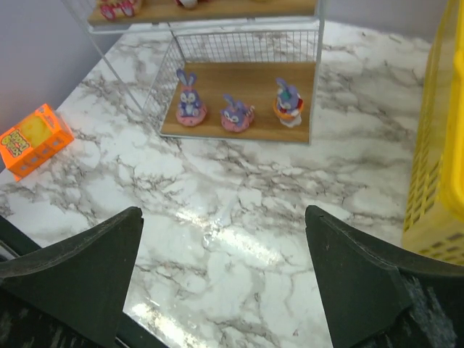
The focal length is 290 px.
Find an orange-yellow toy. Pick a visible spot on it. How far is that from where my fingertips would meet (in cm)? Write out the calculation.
Where the fingertips would meet: pixel (222, 213), depth ~ 14.9 cm
Orange-yellow toy: pixel (42, 133), depth ~ 59.5 cm
Forward = object depth - fingertip depth = 59.5 - 14.9 = 44.6 cm
Right of the fingertips ~ -39.9 cm
Down from the fingertips ~ -10.8 cm
Distance = sqrt(forward**2 + right**2 + down**2) = sqrt(44.6**2 + (-39.9)**2 + (-10.8)**2) = 60.8 cm
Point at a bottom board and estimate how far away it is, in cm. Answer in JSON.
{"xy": [249, 81], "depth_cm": 57.5}
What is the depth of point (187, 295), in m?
0.43
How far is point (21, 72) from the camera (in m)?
0.61
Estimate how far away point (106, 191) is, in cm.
54.7
